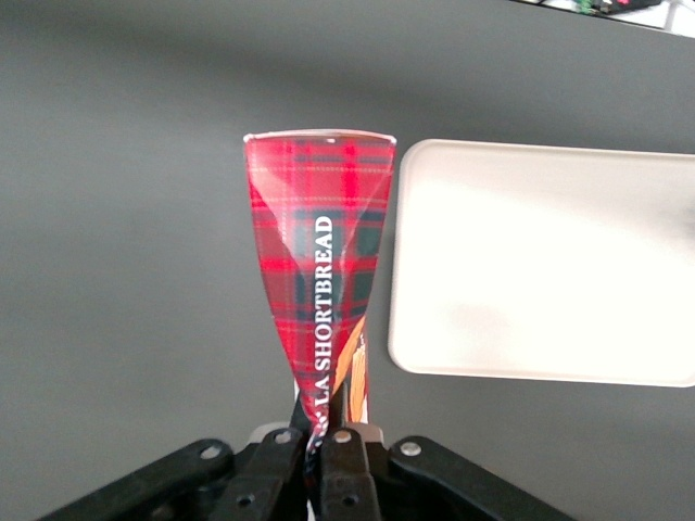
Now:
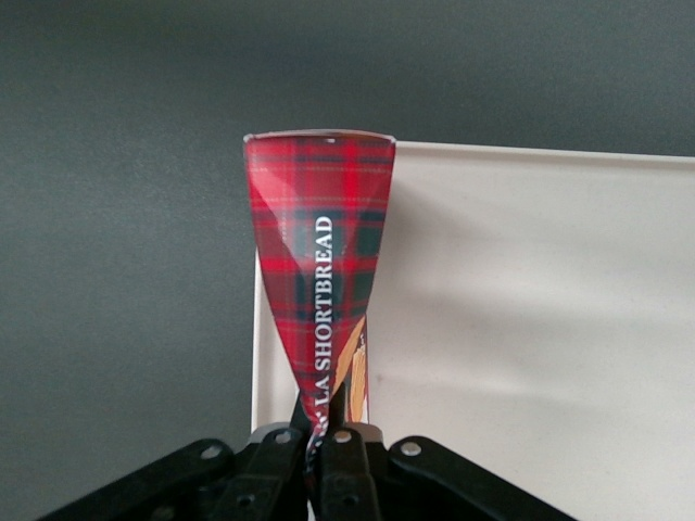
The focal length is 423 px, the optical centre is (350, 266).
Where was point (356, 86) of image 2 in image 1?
[444, 112]
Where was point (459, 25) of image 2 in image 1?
[498, 81]
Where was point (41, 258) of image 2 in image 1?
hidden
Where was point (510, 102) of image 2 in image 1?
[522, 121]
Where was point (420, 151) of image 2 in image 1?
[475, 145]
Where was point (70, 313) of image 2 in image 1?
hidden
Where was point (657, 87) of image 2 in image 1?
[598, 113]
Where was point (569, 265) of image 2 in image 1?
[548, 204]
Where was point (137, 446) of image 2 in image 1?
hidden
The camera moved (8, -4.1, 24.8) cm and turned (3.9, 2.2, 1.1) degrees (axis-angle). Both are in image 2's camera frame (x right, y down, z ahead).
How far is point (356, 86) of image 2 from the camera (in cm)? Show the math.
Match in image 1: (444, 112)
Lens distortion: small
Without the rotation = (444, 112) rotated by (-3.9, -2.2, -1.1) degrees = (423, 143)
Shift in x = 423 - 356 = 67 px
Pixels from centre = 423 - 350 = 73 px
Depth = (focal length · move right - pixels from centre · move ahead) / shift = (423 · 8 - 73 · 24.8) / 67 = (3384 - 1810.4) / 67 = 1573.6 / 67 = 23.5 cm
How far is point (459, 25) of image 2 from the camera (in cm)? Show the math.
Match in image 1: (498, 81)
Lens distortion: small
Without the rotation = (498, 81) rotated by (-3.9, -2.2, -1.1) degrees = (473, 114)
Shift in y = 114 - 25 = 89 px
Pixels from centre = 114 - 266 = -152 px
Depth = (focal length · move down - pixels from centre · move ahead) / shift = (423 · (-4.1) - (-152) · 24.8) / 89 = (-1734.3 - (-3769.6)) / 89 = 2035.3 / 89 = 22.9 cm
